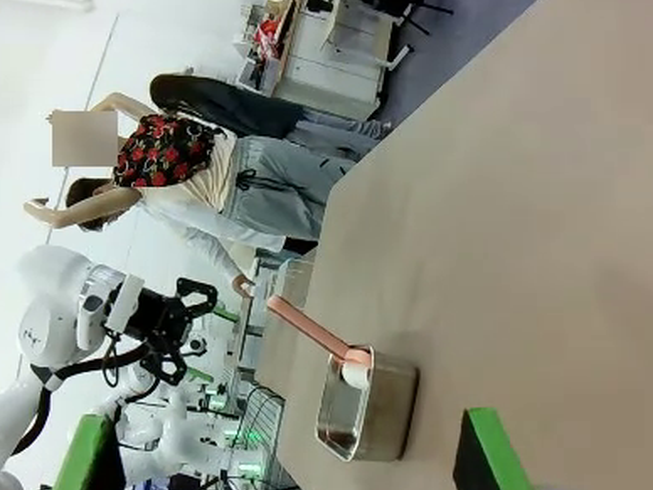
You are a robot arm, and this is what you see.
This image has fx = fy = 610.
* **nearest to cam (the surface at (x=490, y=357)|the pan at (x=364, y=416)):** The surface at (x=490, y=357).
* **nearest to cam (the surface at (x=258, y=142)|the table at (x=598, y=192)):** The table at (x=598, y=192).
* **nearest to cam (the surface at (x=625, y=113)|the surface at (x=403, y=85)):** The surface at (x=625, y=113).
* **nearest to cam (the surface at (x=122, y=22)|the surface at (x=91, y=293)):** The surface at (x=91, y=293).
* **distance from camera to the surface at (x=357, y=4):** 155 in.
